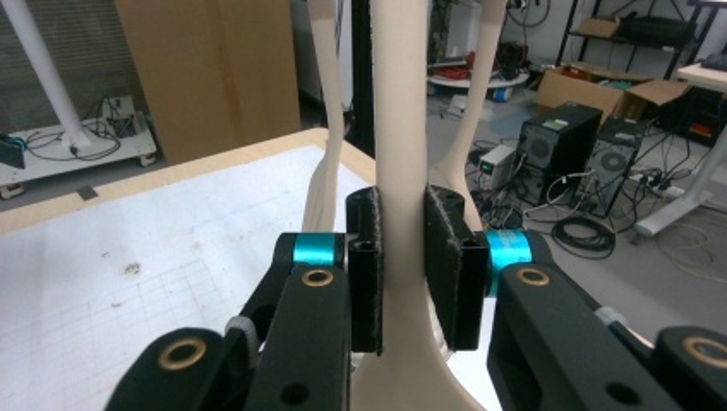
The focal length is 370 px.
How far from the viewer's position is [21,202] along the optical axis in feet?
5.290

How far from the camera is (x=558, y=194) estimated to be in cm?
159.5

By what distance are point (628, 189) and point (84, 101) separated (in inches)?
114.99

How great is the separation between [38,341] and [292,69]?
177.9cm

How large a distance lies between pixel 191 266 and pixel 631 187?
77.49 inches

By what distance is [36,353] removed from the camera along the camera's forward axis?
344 mm

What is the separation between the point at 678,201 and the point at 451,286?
1932mm

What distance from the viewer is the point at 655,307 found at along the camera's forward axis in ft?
3.880

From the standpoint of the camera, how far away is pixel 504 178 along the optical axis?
1.690 m

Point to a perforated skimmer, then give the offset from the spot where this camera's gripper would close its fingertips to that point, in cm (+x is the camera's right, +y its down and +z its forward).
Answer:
[400, 129], offset (0.1, -2.6, -1.5)

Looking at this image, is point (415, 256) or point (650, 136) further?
point (650, 136)

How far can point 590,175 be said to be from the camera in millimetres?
1485

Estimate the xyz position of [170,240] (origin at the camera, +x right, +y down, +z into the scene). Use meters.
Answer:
(-0.248, 0.046, 0.476)

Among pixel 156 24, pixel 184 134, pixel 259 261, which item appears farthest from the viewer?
pixel 184 134

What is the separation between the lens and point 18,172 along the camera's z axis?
169.0 cm

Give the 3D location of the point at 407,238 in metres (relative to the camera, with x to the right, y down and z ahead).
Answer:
(0.012, 0.010, 0.104)

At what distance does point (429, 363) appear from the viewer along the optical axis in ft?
0.374

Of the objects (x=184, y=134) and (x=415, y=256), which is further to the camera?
(x=184, y=134)
